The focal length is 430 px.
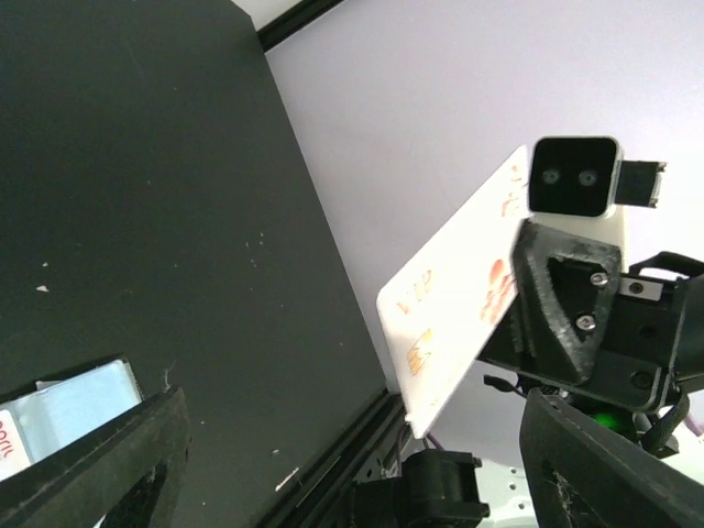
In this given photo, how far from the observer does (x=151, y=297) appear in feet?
1.18

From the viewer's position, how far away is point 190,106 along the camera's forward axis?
0.51 m

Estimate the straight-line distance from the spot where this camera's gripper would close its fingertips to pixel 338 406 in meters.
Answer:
0.49

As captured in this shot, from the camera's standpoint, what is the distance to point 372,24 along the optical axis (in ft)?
2.53

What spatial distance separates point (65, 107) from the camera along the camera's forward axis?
35.1 centimetres

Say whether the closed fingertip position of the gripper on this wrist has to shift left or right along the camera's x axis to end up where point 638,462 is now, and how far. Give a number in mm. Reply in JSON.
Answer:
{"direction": "right", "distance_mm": 41}

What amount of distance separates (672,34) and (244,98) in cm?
62.0

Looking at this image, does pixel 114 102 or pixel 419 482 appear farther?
pixel 419 482

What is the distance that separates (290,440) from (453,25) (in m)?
0.69

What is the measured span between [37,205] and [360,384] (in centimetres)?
46.6

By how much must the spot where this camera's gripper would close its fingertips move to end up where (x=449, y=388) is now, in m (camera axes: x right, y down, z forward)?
(0.028, 0.003, 0.032)

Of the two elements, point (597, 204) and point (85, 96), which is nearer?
point (597, 204)

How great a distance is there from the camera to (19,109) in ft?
1.03

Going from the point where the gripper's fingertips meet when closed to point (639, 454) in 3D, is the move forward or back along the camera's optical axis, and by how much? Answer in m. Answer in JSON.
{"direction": "back", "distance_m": 0.031}

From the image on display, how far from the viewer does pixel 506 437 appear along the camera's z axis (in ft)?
2.39

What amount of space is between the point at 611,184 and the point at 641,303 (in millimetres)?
60

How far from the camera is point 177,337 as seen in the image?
37.0 centimetres

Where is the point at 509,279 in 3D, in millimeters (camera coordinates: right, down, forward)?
(55, 4, 151)

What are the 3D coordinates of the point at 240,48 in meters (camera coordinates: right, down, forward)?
(-0.182, -0.352, 0.691)

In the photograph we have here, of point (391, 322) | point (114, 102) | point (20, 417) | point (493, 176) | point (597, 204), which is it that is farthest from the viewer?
point (114, 102)

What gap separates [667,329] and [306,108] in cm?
75.6

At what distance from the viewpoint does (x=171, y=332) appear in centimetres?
36.5

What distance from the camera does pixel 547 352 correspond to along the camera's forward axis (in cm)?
17.6

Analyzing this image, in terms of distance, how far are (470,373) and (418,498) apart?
0.35 m

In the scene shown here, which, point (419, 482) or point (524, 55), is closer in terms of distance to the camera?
point (419, 482)

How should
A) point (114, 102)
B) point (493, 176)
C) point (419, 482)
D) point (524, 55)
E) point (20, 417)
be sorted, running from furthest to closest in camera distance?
point (524, 55) → point (419, 482) → point (114, 102) → point (20, 417) → point (493, 176)

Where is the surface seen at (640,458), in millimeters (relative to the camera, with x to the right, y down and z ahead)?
(43, 29, 64)
